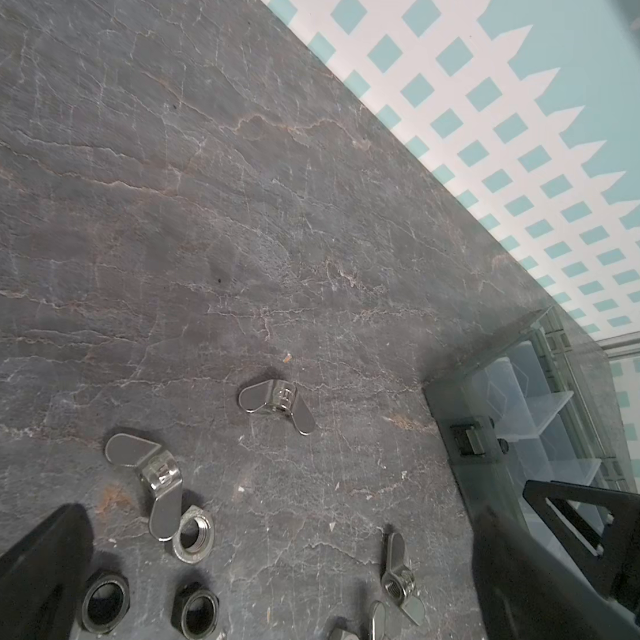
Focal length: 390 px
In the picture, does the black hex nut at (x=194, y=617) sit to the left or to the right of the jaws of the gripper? left
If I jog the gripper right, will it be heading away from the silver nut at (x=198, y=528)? Yes.
